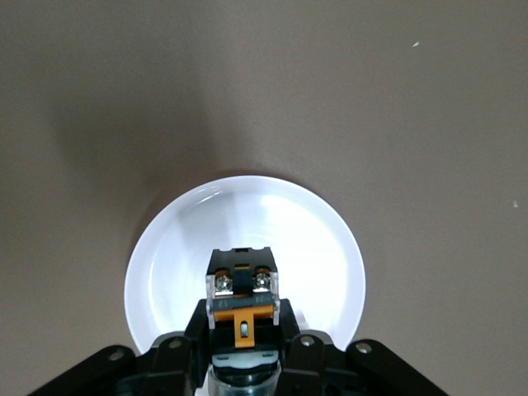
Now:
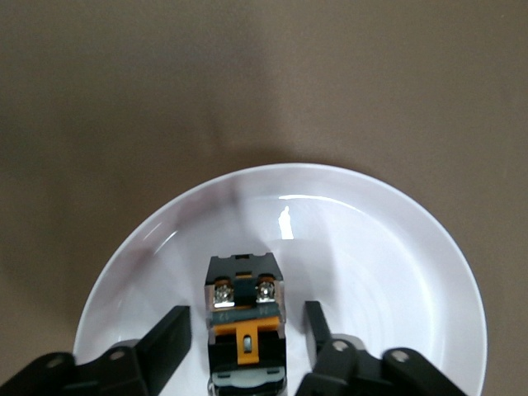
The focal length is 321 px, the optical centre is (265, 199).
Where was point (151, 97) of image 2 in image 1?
[181, 131]
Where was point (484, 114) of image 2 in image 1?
[377, 153]
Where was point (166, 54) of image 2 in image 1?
[191, 107]
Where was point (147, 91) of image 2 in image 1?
[179, 128]
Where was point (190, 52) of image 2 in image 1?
[205, 107]
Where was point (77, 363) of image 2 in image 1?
on the gripper
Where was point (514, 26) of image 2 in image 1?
[396, 104]
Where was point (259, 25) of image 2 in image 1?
[246, 95]
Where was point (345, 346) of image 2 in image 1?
on the gripper
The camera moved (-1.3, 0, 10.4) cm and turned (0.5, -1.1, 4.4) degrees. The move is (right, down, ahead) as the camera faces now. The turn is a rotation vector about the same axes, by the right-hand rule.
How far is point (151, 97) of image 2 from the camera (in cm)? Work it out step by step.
Same point in image 1: (181, 131)
Lens distortion: small
With the camera's turn undone = (181, 131) rotated by (-0.5, 1.1, -4.4) degrees = (183, 141)
Shift in y = 141 − 97 = 44 px
Pixels from centre = 141 − 199 = -58 px
Depth = (focal length × move down − pixels from centre × move ahead) / shift = (321 × 0 − (-58) × 10.4) / 44 = (0 − (-603.2)) / 44 = 603.2 / 44 = 13.7 cm
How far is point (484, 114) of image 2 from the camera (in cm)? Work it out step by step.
Same point in image 1: (377, 153)
Lens distortion: small
With the camera's turn undone = (377, 153) rotated by (-0.5, 1.1, -4.4) degrees = (380, 147)
Shift in x = 380 − 484 = -104 px
Pixels from centre = 380 − 265 = 115 px
Depth = (focal length × move right − pixels from centre × move ahead) / shift = (321 × (-1.3) − 115 × 10.4) / (-104) = (-417.3 − 1196) / (-104) = -1613.3 / (-104) = 15.5 cm
